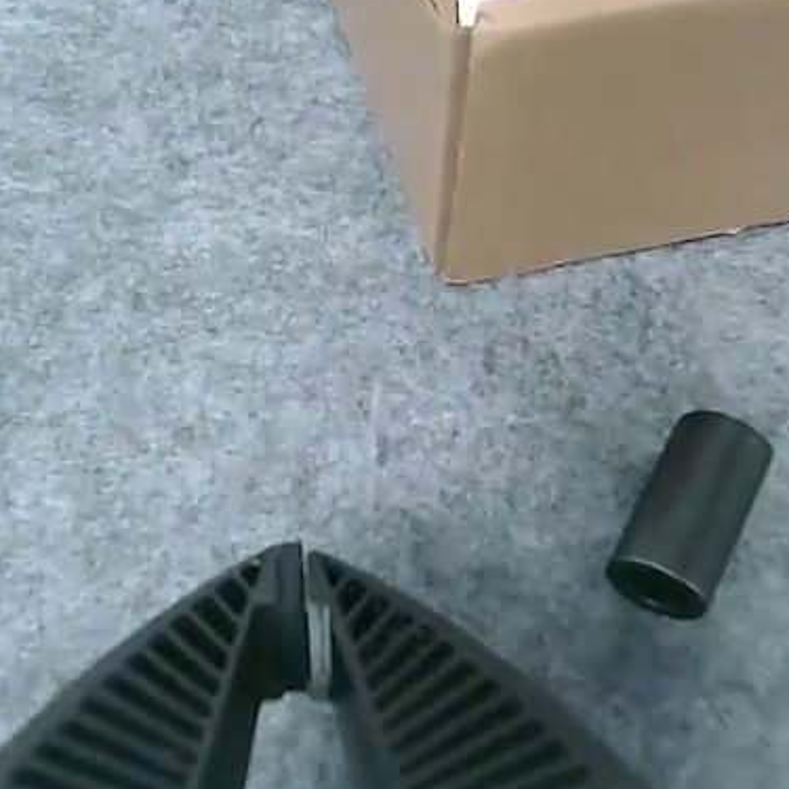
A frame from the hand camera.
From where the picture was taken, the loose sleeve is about 16.2 centimetres away.
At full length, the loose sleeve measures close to 3.8 centimetres.
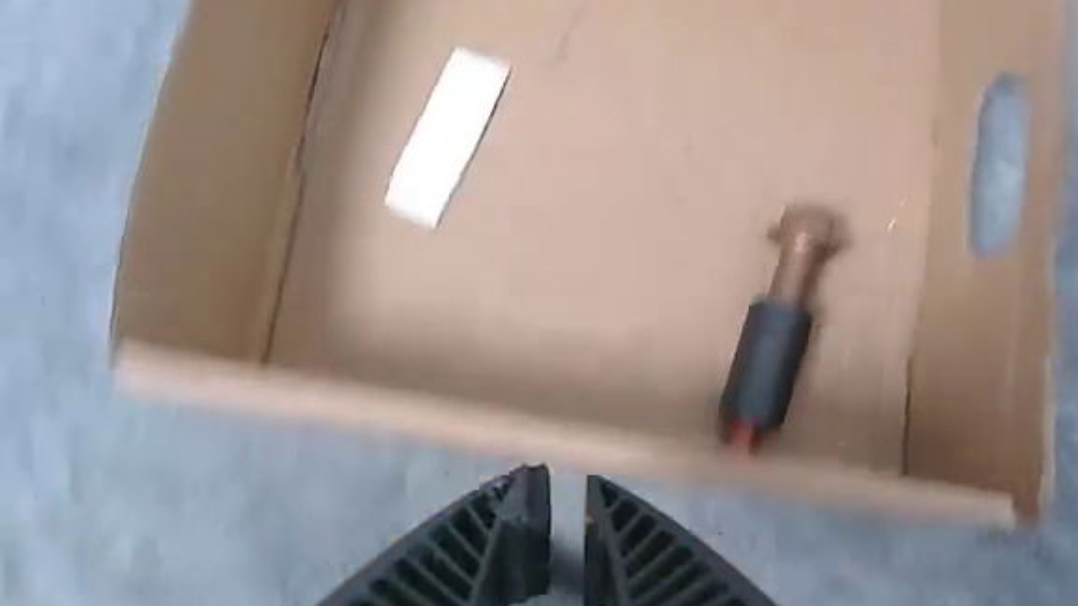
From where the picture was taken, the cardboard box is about 23.7 centimetres away.
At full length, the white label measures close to 5.6 centimetres.
